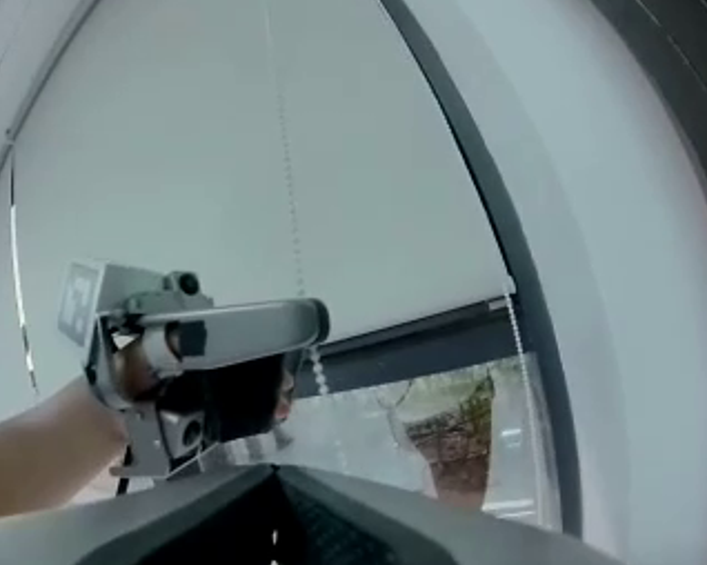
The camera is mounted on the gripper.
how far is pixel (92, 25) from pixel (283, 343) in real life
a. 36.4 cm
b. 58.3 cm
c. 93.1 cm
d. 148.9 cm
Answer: d
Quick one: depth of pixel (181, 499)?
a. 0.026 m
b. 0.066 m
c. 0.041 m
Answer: b
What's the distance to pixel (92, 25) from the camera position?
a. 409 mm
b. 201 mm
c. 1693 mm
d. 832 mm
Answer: d
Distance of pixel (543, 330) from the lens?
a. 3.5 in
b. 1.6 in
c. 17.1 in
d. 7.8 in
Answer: c
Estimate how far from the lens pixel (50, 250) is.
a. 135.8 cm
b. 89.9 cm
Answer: b
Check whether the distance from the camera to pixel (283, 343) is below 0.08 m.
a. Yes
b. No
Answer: b
